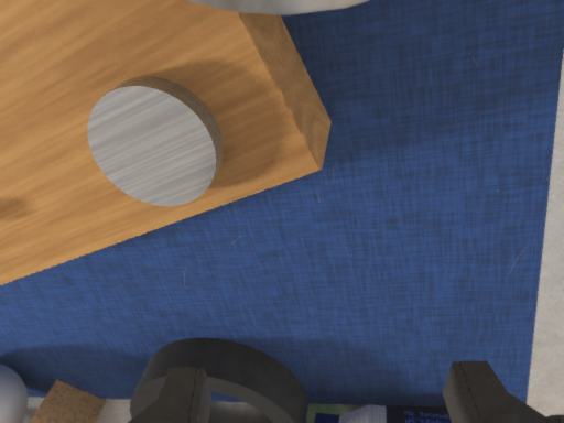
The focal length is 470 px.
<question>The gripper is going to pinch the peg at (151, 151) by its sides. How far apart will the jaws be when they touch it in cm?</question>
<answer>4</answer>
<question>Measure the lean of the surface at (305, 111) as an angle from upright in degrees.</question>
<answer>0</answer>
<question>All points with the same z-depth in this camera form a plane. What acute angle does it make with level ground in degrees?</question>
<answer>36</answer>
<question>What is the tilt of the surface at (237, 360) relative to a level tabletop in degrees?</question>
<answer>90</answer>
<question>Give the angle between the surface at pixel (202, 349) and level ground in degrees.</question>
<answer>90</answer>
